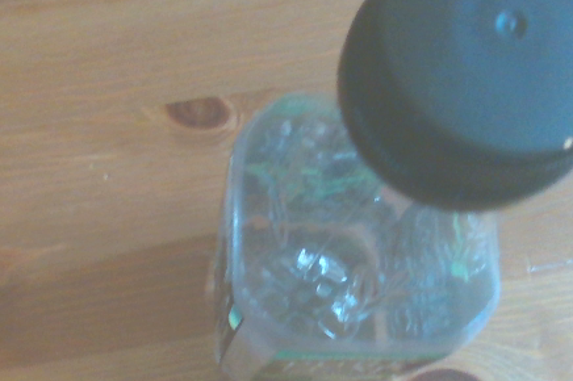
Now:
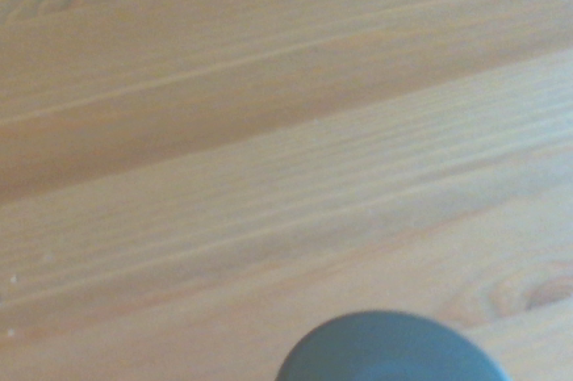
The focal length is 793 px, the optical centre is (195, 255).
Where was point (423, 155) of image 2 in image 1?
out of view
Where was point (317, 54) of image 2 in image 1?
out of view
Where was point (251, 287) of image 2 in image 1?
out of view
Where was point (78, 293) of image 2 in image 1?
out of view
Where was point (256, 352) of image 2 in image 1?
[321, 38]
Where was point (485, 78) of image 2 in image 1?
out of view
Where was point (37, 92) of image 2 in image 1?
out of view
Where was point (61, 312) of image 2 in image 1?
out of view
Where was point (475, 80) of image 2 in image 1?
out of view
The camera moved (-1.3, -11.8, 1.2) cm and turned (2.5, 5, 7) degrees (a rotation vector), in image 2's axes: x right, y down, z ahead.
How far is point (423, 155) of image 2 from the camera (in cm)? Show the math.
In image 1: out of view, so can't triangulate
Depth: about 35.4 cm
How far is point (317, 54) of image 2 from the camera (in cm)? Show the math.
In image 1: out of view, so can't triangulate
Depth: about 36.6 cm
